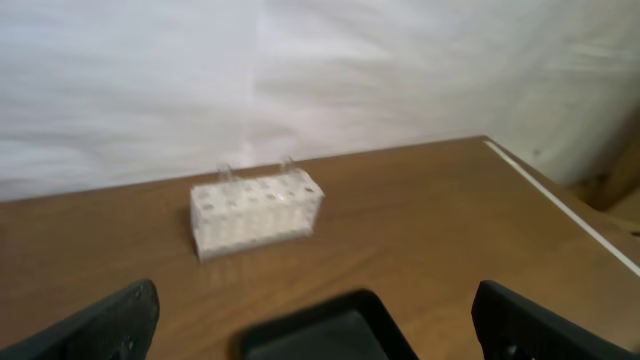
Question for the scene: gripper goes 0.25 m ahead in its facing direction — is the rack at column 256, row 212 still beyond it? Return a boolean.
True
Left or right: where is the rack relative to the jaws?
Left
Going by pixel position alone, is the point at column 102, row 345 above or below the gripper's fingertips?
Below
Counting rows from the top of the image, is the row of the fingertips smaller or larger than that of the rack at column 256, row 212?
Larger
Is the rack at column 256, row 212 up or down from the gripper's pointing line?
Down
